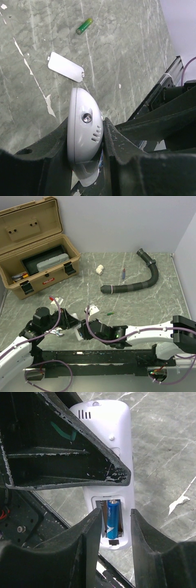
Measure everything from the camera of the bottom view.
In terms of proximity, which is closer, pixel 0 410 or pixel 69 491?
pixel 0 410

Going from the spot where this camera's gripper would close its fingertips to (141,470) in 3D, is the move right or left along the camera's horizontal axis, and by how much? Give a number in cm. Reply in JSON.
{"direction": "right", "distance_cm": 4.7}

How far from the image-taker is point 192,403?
22.6cm

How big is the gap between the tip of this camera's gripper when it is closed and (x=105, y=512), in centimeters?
1.3

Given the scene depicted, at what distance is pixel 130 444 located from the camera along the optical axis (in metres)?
0.128

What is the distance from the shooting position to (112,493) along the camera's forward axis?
0.144 m

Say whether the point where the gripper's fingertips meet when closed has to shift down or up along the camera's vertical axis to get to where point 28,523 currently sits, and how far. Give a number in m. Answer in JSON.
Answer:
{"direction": "down", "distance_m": 0.037}

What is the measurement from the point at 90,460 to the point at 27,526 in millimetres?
228

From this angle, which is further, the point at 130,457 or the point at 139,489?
the point at 139,489

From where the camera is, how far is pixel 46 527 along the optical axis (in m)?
0.300

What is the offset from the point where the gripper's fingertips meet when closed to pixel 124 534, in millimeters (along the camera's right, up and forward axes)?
(11, -24, 17)

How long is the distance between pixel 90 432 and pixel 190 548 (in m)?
0.098

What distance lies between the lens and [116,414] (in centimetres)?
11.7

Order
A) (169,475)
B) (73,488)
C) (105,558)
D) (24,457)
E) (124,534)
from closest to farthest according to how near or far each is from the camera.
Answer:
(24,457) → (124,534) → (169,475) → (105,558) → (73,488)

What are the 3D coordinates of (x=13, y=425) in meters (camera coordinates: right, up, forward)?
(-0.050, 0.039, 0.112)

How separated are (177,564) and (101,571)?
24.0cm

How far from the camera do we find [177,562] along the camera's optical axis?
0.030m

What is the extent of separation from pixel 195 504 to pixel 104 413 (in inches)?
6.39

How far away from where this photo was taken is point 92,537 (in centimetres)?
10.4

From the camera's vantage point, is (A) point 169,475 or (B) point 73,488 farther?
(B) point 73,488

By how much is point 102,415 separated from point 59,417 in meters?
0.027

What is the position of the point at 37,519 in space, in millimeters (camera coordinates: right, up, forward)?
(-95, -48, 300)

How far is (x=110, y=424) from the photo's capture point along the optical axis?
118 millimetres

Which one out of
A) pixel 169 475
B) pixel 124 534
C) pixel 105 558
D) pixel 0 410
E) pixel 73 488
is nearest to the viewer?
pixel 0 410

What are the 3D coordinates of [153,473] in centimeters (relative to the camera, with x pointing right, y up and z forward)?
(7.7, 2.3, 23.6)

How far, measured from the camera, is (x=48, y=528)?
0.298 m
